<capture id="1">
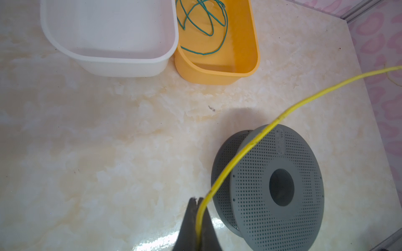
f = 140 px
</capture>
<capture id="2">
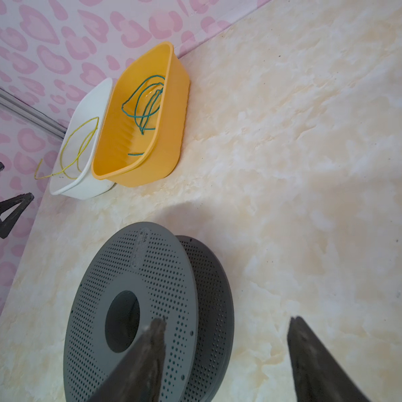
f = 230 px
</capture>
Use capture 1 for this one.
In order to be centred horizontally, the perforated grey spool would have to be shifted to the left.
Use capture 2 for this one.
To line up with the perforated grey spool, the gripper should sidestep left.
